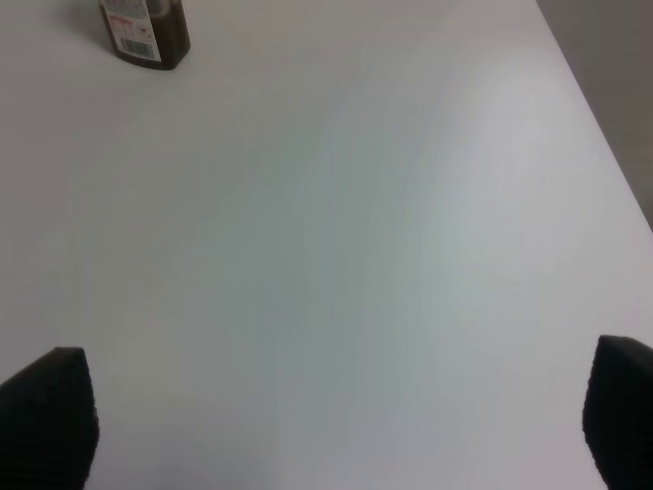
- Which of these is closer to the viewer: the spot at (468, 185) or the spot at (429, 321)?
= spot at (429, 321)
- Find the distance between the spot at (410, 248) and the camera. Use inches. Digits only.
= 15.5
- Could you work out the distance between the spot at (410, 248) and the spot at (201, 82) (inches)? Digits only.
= 8.6
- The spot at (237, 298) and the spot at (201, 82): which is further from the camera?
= spot at (201, 82)
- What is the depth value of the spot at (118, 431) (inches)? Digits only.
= 12.3
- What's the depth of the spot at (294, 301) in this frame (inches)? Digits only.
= 14.3
